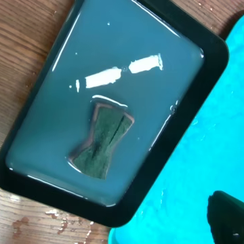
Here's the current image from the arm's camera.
How far is the dark green sponge located at [101, 142] from the end of the gripper fingers? Answer in meters. 0.176
how far forward along the approach axis is the dark-blue black-rimmed tray located at [108, 102] relative to the finger tips
Answer in meters. 0.192
Quick one: lateral offset from the jaws to the dark-blue black-rimmed tray located at [108, 102]? Answer in meters. right: 0.008
